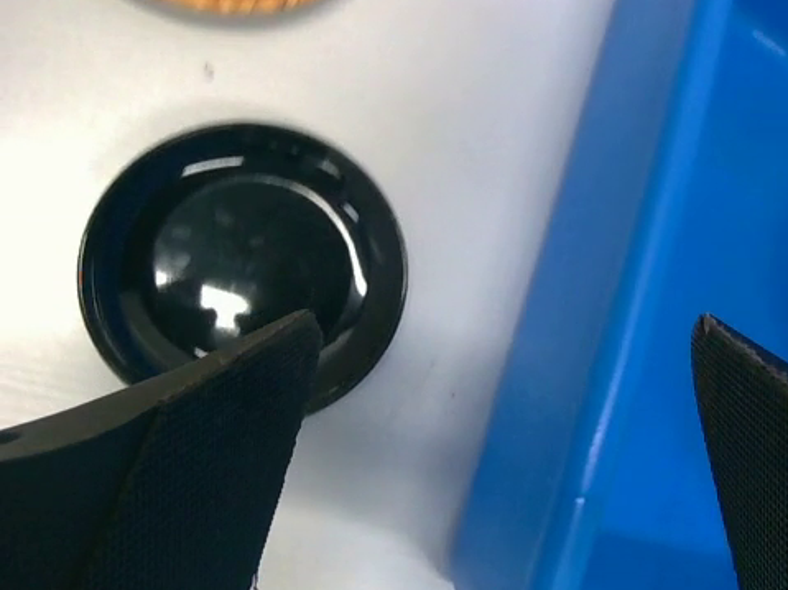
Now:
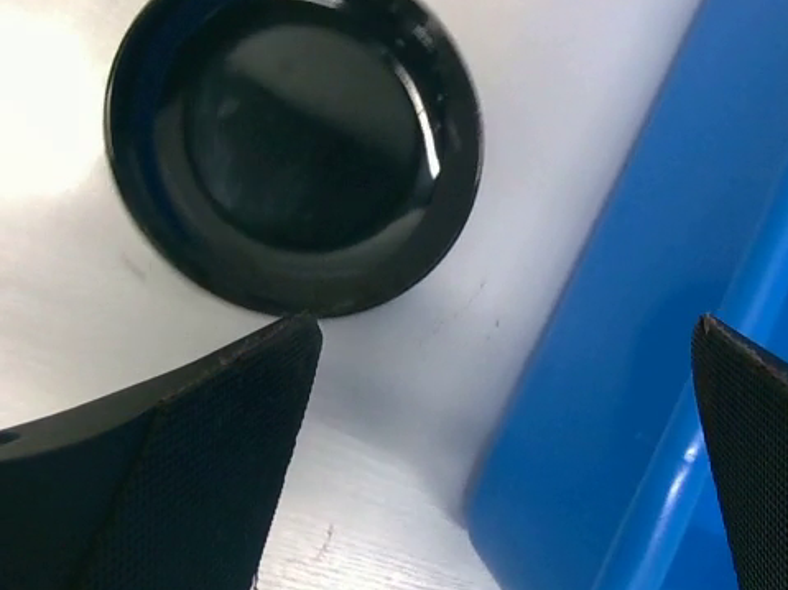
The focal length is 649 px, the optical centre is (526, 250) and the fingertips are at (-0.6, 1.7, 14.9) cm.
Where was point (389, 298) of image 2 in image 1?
[345, 392]
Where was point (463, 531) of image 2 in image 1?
[453, 585]
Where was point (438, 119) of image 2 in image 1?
[360, 240]
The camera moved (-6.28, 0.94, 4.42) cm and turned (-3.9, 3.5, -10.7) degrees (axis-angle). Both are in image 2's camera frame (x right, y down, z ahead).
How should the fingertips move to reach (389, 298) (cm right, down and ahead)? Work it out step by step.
In image 1: (345, 392)
Lens distortion: small
Corrected for the turn = (345, 392) rotated by (3.9, -3.5, 10.7) degrees = (284, 309)
Parallax in x = 284 − 389 = -105 px
Pixels from centre = 284 − 526 = -242 px
Depth = (focal length × move right − pixels from centre × move ahead) / parallax = (649 × (-6.28) − (-242) × 4.42) / (-105) = (-4075.72 − (-1069.64)) / (-105) = -3006.08 / (-105) = 28.6 cm
Right of the camera = (x − centre x) × depth / focal length = (389 − 526) × 28.6 / 649 = -6.0 cm
Down from the camera = (y − centre y) × depth / focal length = (298 − 250) × 28.6 / 649 = 2.1 cm
Offset = (right, down, depth) − fingertips = (-6.0, 2.1, 28.6) − (-0.6, 1.7, 14.9) = (-5.4, 0.4, 13.7) cm
Would closing now pinch that exact spot? no
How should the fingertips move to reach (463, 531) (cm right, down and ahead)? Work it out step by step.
In image 1: (453, 585)
Lens distortion: small
Corrected for the turn = (453, 585) rotated by (3.9, -3.5, 10.7) degrees = (360, 512)
Parallax in x = 360 − 463 = -103 px
Pixels from centre = 360 − 526 = -166 px
Depth = (focal length × move right − pixels from centre × move ahead) / parallax = (649 × (-6.28) − (-166) × 4.42) / (-103) = (-4075.72 − (-733.72)) / (-103) = -3342 / (-103) = 32.4 cm
Right of the camera = (x − centre x) × depth / focal length = (463 − 526) × 32.4 / 649 = -3.1 cm
Down from the camera = (y − centre y) × depth / focal length = (531 − 250) × 32.4 / 649 = 14.0 cm
Offset = (right, down, depth) − fingertips = (-3.1, 14.0, 32.4) − (-0.6, 1.7, 14.9) = (-2.5, 12.3, 17.5) cm
Would closing now pinch that exact spot? no
